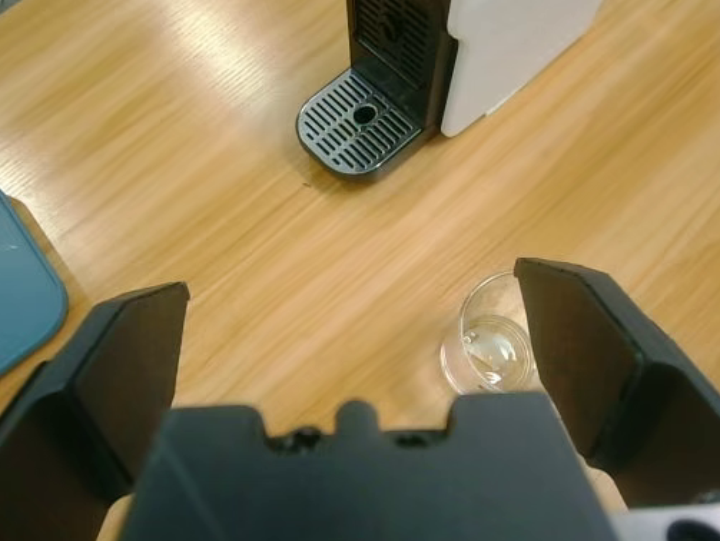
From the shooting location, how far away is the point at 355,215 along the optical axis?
34.8 cm

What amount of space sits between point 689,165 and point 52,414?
44.0 cm

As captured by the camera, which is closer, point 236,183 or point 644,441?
point 644,441

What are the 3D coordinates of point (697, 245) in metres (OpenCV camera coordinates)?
(0.257, -0.019, 0.329)

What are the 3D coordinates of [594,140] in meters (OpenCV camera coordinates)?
(0.193, -0.106, 0.365)

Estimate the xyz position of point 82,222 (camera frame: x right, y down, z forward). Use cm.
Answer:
(-22.8, -3.9, 35.1)

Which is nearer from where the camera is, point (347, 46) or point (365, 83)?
point (365, 83)

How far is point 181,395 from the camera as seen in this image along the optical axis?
29.9 centimetres

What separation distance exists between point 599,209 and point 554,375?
0.289 meters

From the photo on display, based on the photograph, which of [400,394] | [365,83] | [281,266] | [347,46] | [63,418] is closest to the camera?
[63,418]

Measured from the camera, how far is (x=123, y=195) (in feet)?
1.179

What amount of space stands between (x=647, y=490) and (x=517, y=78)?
1.170 ft

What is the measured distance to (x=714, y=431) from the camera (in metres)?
0.062

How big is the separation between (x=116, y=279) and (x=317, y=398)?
0.185m

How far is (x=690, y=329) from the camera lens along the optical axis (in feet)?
1.004

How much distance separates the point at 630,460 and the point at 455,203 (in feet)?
0.931

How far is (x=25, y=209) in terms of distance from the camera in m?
0.357

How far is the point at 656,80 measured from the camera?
384mm

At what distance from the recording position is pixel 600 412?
3.24 inches

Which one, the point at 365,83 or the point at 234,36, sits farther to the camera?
the point at 234,36

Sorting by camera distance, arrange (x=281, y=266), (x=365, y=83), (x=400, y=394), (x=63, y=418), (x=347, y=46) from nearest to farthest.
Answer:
(x=63, y=418) < (x=400, y=394) < (x=281, y=266) < (x=365, y=83) < (x=347, y=46)

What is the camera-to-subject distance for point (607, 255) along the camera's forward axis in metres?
0.329

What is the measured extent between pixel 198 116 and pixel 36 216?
159 mm
